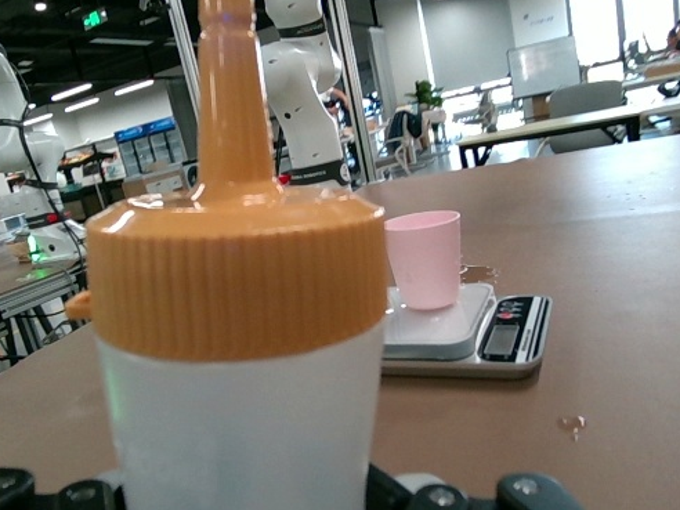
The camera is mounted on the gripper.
**Please compute the straight-line distance between the sauce located at [235, 371] and the scale located at [480, 335].**
roughly 0.426 meters

**Now find how far pixel [661, 445] is from the pink cup located at [423, 259].**
roughly 0.228 meters

**Find the distance between pixel [281, 42] and pixel [96, 395].**
roughly 0.738 meters

**What distance is there between pixel [32, 231] and pixel [485, 509]?**
roughly 1.752 meters

**Is the sauce located at [235, 371] located more distant from the camera compared to the scale located at [480, 335]?**
no

**From where this photo was taken, how far away is the pink cup located at [423, 259]?**
roughly 0.490 meters

**Compute the depth of pixel [485, 509] in camera coordinates.**
roughly 0.109 meters

**I wonder if pixel [96, 395] is further away from the camera than pixel [281, 42].**
no

